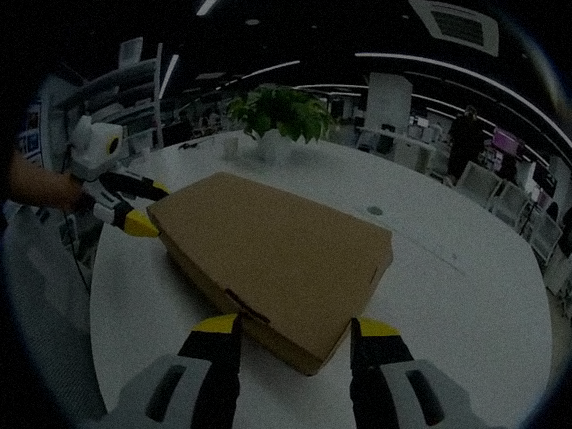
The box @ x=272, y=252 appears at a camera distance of 148 mm.
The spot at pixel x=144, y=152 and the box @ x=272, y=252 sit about 1327 mm from each other.
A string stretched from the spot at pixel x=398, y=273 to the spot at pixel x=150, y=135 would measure 2460 mm.
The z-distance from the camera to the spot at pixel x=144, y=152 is 887 mm.
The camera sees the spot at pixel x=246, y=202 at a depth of 212 mm.
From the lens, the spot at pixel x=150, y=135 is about 1490 mm away.
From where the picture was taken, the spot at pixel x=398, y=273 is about 255 mm away.
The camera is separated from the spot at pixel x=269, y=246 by 154 mm.
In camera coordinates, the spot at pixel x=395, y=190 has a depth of 519 mm.
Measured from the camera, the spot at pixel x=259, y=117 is 531 mm away.
